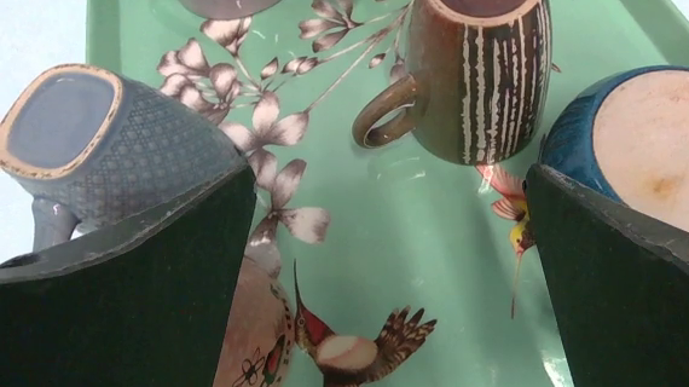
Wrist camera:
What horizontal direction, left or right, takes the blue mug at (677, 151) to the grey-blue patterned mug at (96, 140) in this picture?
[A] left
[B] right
A
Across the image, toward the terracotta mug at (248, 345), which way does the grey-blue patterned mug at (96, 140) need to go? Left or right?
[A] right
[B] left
A
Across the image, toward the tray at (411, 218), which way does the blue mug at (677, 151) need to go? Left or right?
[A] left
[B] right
A
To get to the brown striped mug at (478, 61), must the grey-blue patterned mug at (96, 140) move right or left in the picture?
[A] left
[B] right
B
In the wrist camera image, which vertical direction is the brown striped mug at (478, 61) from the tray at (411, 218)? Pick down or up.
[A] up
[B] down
A
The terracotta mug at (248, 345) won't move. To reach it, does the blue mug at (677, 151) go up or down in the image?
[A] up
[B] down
B
